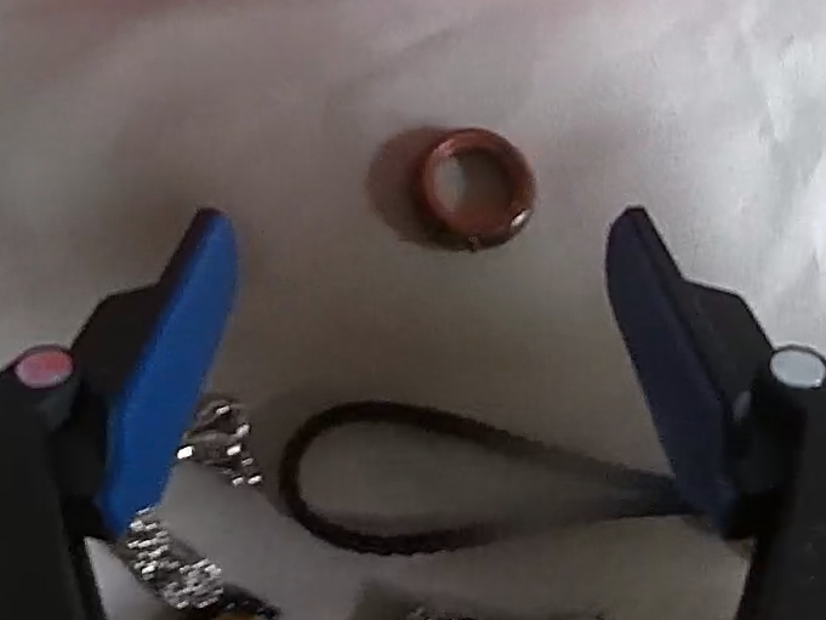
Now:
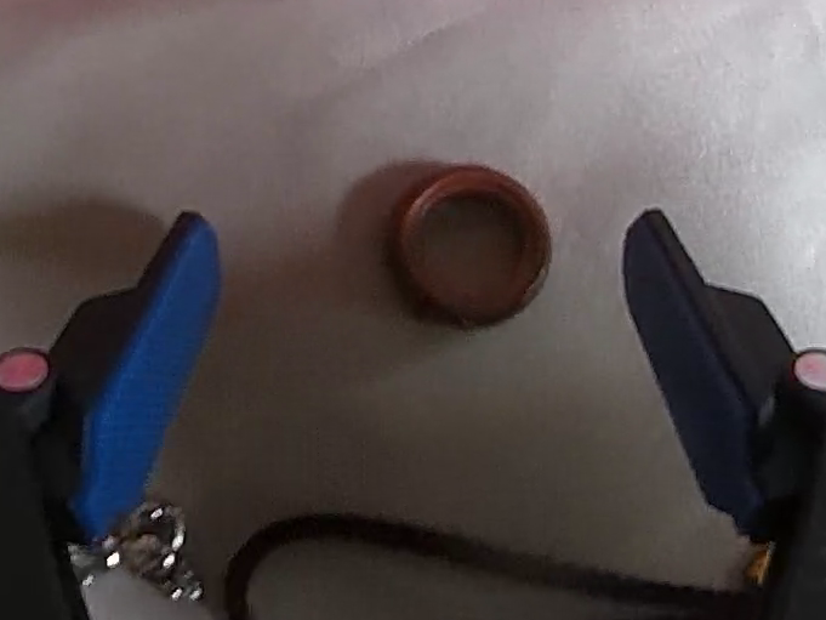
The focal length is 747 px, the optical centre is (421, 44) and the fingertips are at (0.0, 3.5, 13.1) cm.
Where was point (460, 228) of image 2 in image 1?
[467, 176]
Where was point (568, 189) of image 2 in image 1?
[546, 151]
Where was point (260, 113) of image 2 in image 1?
[306, 90]
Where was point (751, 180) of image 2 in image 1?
[692, 148]
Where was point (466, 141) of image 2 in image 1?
[467, 112]
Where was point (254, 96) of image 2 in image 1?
[301, 77]
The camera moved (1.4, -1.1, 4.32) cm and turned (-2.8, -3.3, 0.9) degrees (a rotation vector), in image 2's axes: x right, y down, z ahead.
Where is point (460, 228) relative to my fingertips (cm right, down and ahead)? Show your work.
Match in image 1: (467, 176)
Lens distortion: small
Corrected for the turn = (467, 176) rotated by (2.8, 3.3, -0.9) degrees = (512, 138)
Parallax in y = 138 - 228 = -90 px
Pixels from centre = 138 - 44 = 94 px
Depth = (focal length × move down - pixels from centre × move ahead) / parallax = (747 × (-1.1) - 94 × 4.32) / (-90) = (-821.7 - 406.08) / (-90) = -1227.78 / (-90) = 13.6 cm
Right of the camera = (x - centre x) × depth / focal length = (460 - 421) × 13.6 / 747 = 0.7 cm
Down from the camera = (y - centre y) × depth / focal length = (228 - 44) × 13.6 / 747 = 3.3 cm
From the fingertips = (right, down, depth) - fingertips = (0.7, 3.3, 13.6) - (0.0, 3.5, 13.1) = (0.7, -0.2, 0.5) cm
Is that point where the fingertips would close? maybe
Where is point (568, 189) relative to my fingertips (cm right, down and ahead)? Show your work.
Match in image 1: (546, 151)
Lens distortion: small
Corrected for the turn = (546, 151) rotated by (2.8, 3.3, -0.9) degrees = (591, 113)
Parallax in y = 113 - 189 = -76 px
Pixels from centre = 113 - 44 = 69 px
Depth = (focal length × move down - pixels from centre × move ahead) / parallax = (747 × (-1.1) - 69 × 4.32) / (-76) = (-821.7 - 298.08) / (-76) = -1119.78 / (-76) = 14.7 cm
Right of the camera = (x - centre x) × depth / focal length = (568 - 421) × 14.7 / 747 = 2.9 cm
Down from the camera = (y - centre y) × depth / focal length = (189 - 44) × 14.7 / 747 = 2.9 cm
From the fingertips = (right, down, depth) - fingertips = (2.9, 2.9, 14.7) - (0.0, 3.5, 13.1) = (2.9, -0.6, 1.6) cm
Is that point where the fingertips would close? no
